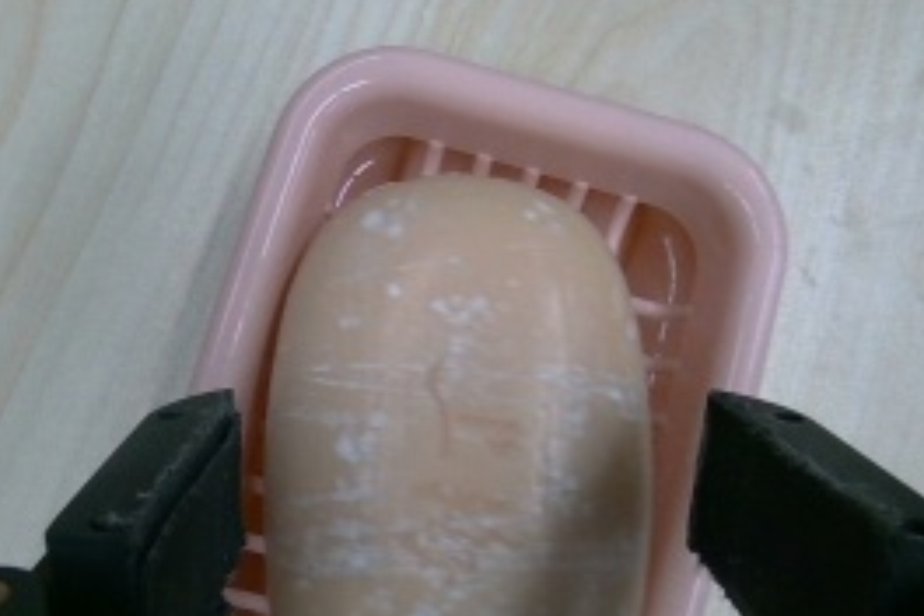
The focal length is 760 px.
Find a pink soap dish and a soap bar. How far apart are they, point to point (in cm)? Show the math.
Pink soap dish: pixel (404, 113), depth ≈ 12.8 cm
Soap bar: pixel (456, 439), depth ≈ 10.1 cm
Gap in the image plane ≈ 5.4 cm
Depth gap = 12.8 − 10.1 = 2.7 cm
Straight-line distance = √(gap in the image plane² + depth gap²) = √(5.4² + 2.7²) = 6.0 cm
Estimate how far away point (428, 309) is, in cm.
10.4
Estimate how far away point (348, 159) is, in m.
0.131
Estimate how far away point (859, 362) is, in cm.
15.1
